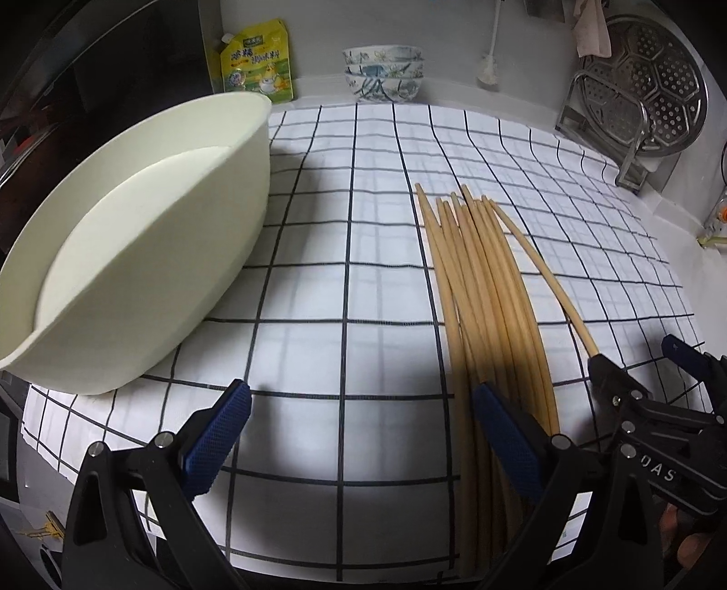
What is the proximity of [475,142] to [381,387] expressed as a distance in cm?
31.2

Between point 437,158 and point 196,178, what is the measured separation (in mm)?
236

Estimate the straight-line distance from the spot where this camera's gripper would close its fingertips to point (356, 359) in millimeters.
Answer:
9

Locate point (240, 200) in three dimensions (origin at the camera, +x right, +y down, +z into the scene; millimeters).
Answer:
(-59, -50, 118)

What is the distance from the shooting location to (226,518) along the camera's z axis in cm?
8.2

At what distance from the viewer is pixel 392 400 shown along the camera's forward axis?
4.72 inches

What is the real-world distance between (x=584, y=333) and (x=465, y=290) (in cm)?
8.8

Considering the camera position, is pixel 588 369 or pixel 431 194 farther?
pixel 431 194

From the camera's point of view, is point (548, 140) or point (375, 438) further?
point (548, 140)

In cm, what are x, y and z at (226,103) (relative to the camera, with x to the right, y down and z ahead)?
(-12.4, -18.2, 18.0)

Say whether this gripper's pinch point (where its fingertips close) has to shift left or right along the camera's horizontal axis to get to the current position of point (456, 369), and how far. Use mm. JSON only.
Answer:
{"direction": "right", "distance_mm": 46}

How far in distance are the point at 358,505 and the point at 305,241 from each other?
0.499 ft

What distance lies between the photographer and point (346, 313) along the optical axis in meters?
0.144

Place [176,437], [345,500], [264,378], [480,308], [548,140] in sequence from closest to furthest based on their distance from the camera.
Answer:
[176,437] < [345,500] < [264,378] < [480,308] < [548,140]

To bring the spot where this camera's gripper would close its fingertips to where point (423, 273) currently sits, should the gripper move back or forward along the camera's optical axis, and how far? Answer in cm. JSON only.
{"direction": "forward", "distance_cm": 3.1}

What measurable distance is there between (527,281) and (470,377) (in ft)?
0.278

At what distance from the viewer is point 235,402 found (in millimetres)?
94

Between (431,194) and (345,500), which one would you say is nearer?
(345,500)

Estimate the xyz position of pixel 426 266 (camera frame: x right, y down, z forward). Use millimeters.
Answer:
(38, -23, 164)

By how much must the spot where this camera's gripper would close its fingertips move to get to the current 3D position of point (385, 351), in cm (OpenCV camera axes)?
(1.1, -1.2, 0.3)

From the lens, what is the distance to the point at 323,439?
0.357ft

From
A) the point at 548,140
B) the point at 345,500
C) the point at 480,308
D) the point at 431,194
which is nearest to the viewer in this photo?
the point at 345,500

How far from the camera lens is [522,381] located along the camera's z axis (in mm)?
121

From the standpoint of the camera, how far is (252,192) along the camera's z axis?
0.425ft

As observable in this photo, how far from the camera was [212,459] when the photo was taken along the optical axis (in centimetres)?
7.1

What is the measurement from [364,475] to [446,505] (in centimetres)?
3.9

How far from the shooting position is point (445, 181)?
0.220m
